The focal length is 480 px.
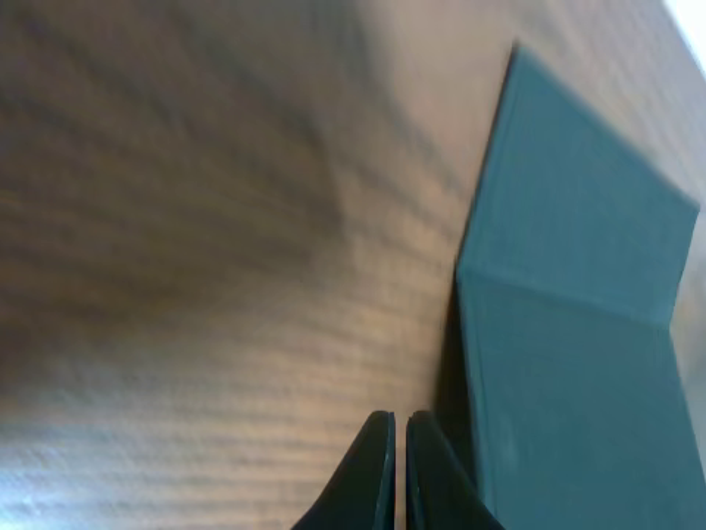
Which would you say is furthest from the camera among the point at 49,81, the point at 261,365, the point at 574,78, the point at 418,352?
the point at 574,78

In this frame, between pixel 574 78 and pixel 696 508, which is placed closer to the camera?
pixel 574 78

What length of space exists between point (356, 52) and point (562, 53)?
0.316 ft

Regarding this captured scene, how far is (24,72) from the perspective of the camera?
0.088 metres

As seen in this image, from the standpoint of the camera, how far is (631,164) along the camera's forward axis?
0.716 ft

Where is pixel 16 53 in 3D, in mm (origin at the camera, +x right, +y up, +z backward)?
(-57, 36, -87)

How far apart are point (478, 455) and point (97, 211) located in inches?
4.60

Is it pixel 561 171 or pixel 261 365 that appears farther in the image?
pixel 561 171

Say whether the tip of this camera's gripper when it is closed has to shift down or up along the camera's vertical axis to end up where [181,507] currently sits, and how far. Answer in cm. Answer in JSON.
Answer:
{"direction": "down", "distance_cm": 2.4}

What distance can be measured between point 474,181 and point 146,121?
0.328 feet

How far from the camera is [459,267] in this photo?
6.23 inches

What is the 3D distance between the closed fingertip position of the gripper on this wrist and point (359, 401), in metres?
0.051

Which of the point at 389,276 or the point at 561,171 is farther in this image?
the point at 561,171

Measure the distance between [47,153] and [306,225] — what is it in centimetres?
5.6

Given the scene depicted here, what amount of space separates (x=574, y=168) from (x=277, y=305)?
137mm

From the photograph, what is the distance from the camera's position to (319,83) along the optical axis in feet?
0.393

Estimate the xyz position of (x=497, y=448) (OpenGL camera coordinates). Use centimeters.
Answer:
(4.4, -5.6, -14.2)

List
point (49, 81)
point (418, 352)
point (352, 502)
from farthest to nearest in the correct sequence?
point (418, 352)
point (49, 81)
point (352, 502)

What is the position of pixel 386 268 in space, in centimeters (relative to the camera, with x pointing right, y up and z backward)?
(1.0, -0.1, -14.2)

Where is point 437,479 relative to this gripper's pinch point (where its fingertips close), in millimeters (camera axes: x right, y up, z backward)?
(4, 5, 30)

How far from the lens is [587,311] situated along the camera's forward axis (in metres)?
0.207

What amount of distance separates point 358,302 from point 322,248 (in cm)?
2.0

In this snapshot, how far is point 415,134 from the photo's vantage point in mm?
140

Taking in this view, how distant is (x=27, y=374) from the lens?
0.096 m

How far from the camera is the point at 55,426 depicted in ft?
0.328

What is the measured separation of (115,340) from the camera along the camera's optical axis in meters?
0.104

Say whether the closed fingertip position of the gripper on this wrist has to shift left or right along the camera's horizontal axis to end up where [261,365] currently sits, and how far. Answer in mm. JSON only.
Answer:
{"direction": "left", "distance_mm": 31}
